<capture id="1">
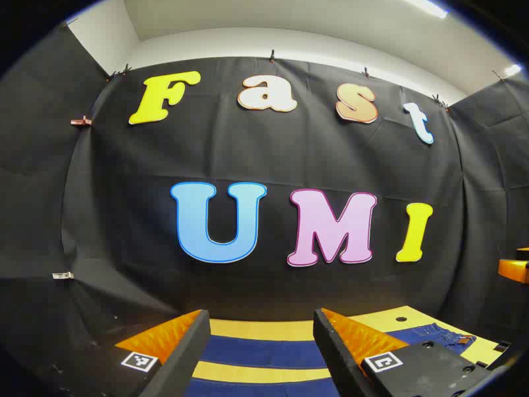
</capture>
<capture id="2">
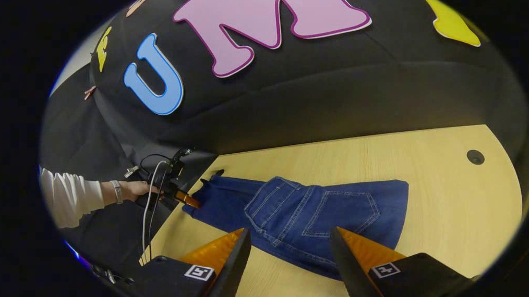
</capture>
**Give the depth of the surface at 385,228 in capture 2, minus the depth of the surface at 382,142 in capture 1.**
-602 mm

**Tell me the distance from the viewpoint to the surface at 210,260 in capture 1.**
697 mm

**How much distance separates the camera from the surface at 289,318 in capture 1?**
779 mm

